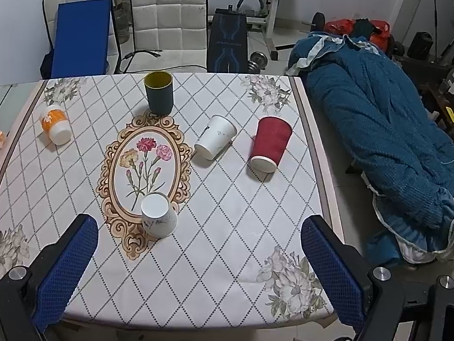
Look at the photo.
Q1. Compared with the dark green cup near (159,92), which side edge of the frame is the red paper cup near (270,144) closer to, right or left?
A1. right

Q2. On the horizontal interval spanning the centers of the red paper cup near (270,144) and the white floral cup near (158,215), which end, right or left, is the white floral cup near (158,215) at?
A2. left

